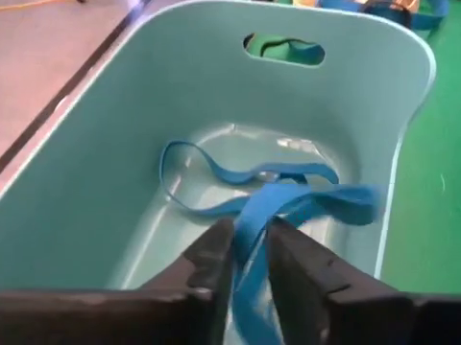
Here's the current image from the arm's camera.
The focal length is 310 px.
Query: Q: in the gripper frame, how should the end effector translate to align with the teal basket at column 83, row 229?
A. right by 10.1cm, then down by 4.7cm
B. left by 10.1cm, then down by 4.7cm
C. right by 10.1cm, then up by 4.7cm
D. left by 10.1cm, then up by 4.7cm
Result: B. left by 10.1cm, then down by 4.7cm
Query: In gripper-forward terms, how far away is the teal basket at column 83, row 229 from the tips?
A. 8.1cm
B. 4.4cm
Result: A. 8.1cm
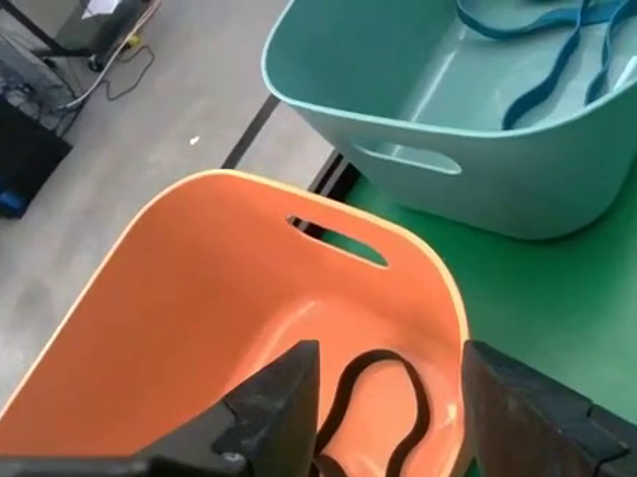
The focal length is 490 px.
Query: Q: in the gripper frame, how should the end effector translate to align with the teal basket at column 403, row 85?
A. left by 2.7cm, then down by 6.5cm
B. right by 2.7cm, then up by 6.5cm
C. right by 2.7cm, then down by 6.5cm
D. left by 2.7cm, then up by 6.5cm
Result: B. right by 2.7cm, then up by 6.5cm
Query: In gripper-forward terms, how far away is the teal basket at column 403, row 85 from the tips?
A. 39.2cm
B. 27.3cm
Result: B. 27.3cm
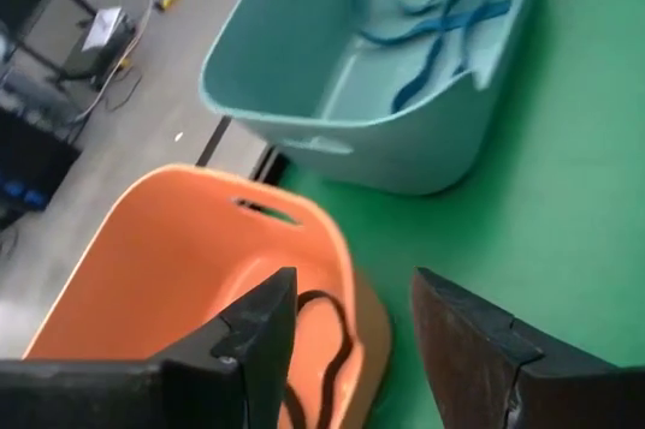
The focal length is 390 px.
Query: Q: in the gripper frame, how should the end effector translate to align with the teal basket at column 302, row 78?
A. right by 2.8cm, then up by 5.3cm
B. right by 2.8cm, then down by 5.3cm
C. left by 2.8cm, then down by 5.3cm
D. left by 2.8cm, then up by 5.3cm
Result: D. left by 2.8cm, then up by 5.3cm
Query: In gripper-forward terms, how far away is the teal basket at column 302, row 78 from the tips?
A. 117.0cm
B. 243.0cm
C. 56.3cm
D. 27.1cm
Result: D. 27.1cm
